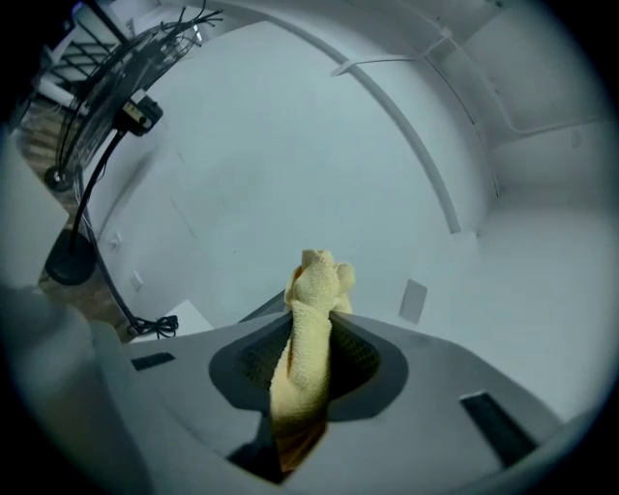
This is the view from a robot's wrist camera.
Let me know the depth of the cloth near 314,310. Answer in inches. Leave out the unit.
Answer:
3.6
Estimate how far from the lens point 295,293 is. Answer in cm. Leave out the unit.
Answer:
10.2
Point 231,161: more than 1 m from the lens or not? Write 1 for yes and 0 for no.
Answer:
0
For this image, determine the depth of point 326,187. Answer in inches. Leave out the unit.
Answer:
25.1
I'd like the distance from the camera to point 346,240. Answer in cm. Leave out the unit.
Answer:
67.4
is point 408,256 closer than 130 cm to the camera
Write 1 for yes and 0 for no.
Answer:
1
